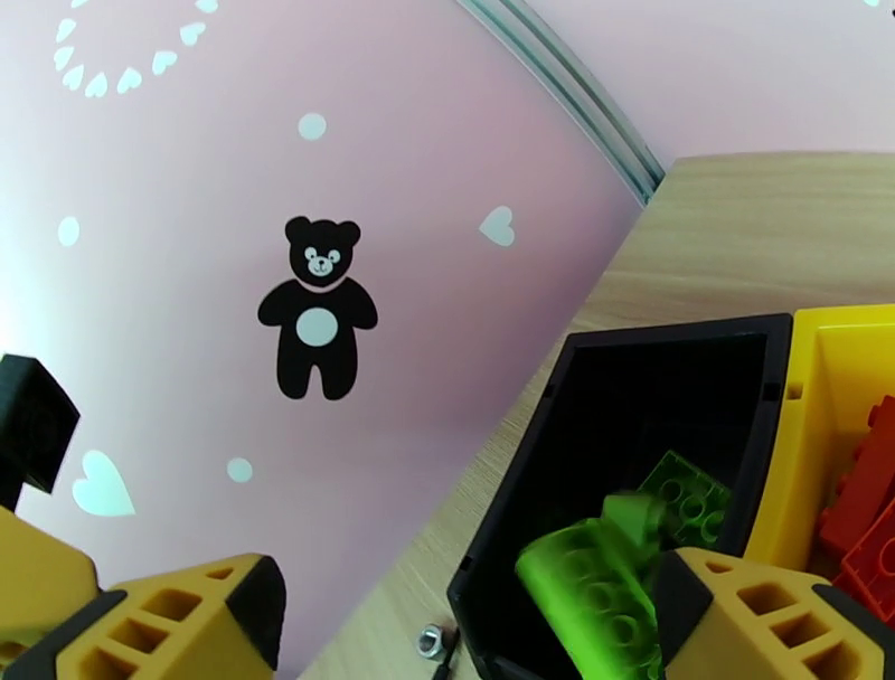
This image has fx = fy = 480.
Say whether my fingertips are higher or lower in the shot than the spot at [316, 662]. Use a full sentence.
The fingertips are higher in the shot.

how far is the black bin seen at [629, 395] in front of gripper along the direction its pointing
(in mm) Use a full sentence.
Along the gripper's pointing direction, the black bin seen at [629, 395] lies ahead of the fingertips by 146 mm.

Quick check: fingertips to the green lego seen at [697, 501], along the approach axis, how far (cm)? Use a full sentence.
The green lego seen at [697, 501] lies ahead of the gripper tips, along the gripper axis, by 7.4 cm.

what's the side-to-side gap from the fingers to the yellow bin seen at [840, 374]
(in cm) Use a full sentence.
The lateral shift required before the jaws line up with the yellow bin seen at [840, 374] is 14.2 cm to the right.

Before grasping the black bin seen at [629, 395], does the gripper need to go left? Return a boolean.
False

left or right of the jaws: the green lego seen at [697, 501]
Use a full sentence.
To grasp the green lego seen at [697, 501], the jaws have to slide right.

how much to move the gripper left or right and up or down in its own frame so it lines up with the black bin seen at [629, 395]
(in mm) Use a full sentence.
To center the black bin seen at [629, 395] on the tool axis, the gripper moves 87 mm to the right and 46 mm down.

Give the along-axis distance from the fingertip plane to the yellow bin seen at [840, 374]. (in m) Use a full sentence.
The axial distance from the jaws to the yellow bin seen at [840, 374] is 0.057 m.

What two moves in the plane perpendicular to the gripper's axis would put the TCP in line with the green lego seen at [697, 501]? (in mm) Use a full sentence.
The in-plane displacement from the gripper axis to the green lego seen at [697, 501] amounts to 103 mm to the right and 58 mm down.

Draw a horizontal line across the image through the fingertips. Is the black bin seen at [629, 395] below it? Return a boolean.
False.

